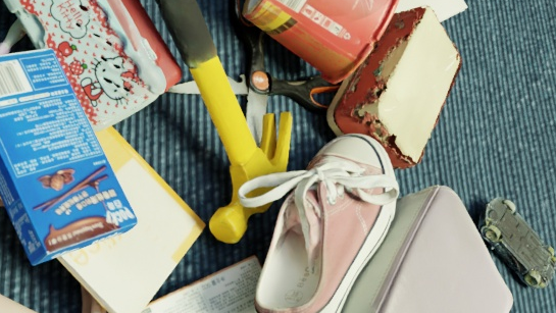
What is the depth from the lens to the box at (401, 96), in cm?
93.3
